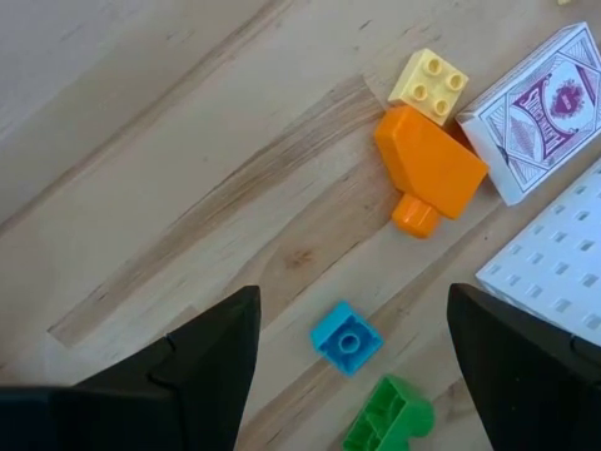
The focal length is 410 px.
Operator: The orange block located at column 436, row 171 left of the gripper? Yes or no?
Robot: No
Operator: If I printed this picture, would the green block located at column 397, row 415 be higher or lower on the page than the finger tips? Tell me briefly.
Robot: The green block located at column 397, row 415 is lower in the picture.
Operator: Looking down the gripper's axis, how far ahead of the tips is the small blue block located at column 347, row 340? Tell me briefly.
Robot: Around 11.9 cm forward.
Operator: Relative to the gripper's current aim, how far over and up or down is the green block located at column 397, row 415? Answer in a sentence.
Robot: It needs 3.9 cm to the right and 15.0 cm down.
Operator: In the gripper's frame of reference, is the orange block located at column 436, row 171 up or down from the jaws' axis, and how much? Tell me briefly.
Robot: Approximately 0.8 cm up.
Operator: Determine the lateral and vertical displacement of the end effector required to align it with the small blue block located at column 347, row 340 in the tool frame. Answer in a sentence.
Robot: The in-plane displacement from the gripper axis to the small blue block located at column 347, row 340 amounts to 0.6 cm to the right and 9.6 cm down.
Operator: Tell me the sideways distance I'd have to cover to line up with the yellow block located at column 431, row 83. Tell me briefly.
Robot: Probably 5.1 cm to the right.
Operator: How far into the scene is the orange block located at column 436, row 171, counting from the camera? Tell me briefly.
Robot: 22.7 cm, roughly.
